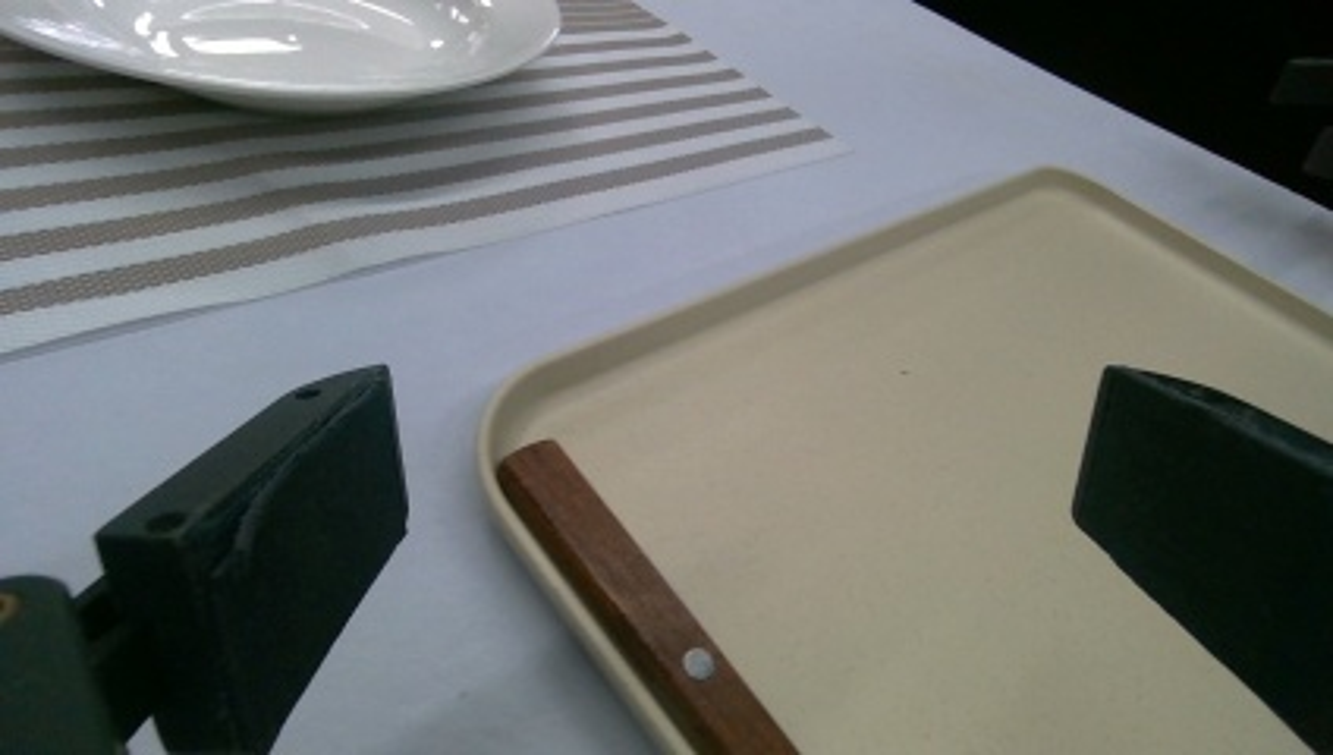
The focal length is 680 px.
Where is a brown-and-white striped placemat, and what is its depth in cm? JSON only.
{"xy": [187, 202], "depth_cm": 20.7}
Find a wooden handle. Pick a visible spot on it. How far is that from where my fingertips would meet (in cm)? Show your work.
Where the fingertips would meet: at (728, 416), depth ≈ 11.2 cm
Wooden handle: at (724, 721), depth ≈ 12.4 cm
Ahead = object depth − fingertip depth = 12.4 − 11.2 = 1.2 cm
Right of the fingertips ≈ 0.1 cm
Down from the fingertips ≈ 5.7 cm
Distance = √(ahead² + right² + down²) = √(1.2² + 0.1² + 5.7²) = 5.8 cm
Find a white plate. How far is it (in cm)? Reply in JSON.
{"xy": [293, 55], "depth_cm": 27.5}
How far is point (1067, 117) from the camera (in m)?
0.484
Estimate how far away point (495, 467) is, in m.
0.158
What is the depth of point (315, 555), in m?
0.069
